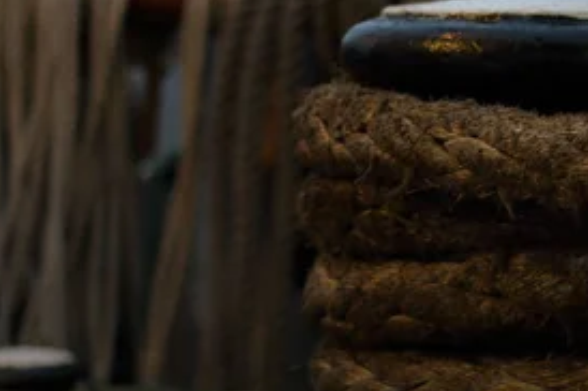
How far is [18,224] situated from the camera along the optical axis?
252cm

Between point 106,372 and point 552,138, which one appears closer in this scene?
point 552,138

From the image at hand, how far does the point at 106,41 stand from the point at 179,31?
0.36 ft

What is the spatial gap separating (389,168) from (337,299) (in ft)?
0.27

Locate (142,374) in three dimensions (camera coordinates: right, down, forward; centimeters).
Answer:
(-19, 23, 236)

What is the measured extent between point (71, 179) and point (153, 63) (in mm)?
206

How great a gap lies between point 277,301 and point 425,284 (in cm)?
135

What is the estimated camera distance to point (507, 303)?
85 centimetres

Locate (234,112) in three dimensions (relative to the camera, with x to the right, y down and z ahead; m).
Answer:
(-0.07, -0.10, 2.24)

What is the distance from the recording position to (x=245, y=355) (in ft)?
7.35

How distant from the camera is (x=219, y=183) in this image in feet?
7.47

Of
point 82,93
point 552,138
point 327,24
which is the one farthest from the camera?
point 82,93

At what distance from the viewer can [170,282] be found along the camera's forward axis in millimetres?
2323

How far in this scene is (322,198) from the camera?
946mm

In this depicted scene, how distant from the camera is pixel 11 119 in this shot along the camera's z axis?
8.30 ft

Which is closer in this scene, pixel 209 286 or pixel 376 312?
pixel 376 312

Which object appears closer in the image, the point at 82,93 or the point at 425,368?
the point at 425,368

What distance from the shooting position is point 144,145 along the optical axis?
2.65 m

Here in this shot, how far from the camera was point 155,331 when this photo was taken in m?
2.30

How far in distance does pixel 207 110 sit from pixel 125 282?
0.34 meters

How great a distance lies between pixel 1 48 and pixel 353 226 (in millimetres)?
1685

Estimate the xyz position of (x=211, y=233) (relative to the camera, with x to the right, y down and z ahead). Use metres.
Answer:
(-0.10, 0.05, 2.28)

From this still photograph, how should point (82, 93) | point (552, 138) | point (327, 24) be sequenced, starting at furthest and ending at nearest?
point (82, 93), point (327, 24), point (552, 138)
